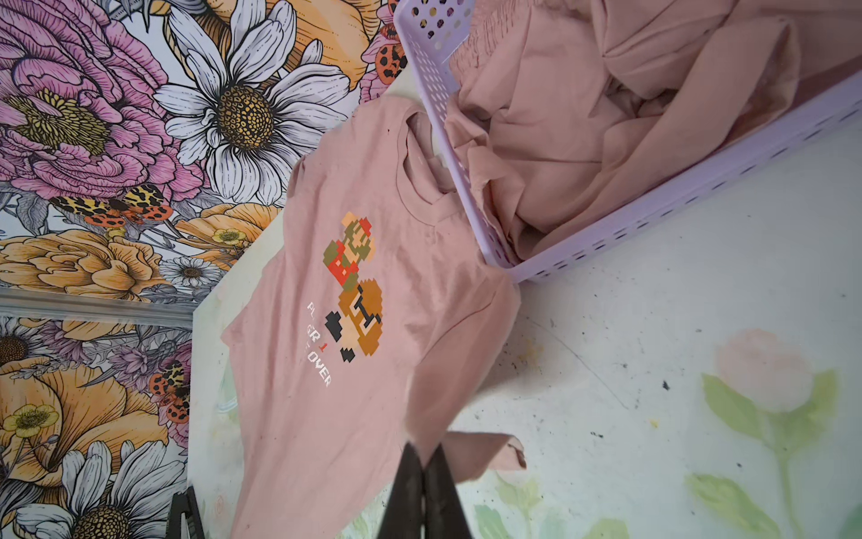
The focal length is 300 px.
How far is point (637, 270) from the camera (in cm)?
23.4
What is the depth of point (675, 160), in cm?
15.9
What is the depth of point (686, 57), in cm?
17.5
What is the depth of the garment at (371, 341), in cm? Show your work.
True size ≈ 49.7 cm
Edge pixels: (359, 107), (380, 490)
Size in the image = √((380 - 359)² + (490 - 107)²) = 384 px
Distance from the camera = focal length · true size / size in the image = 300 · 49.7 / 384 = 38.8 cm
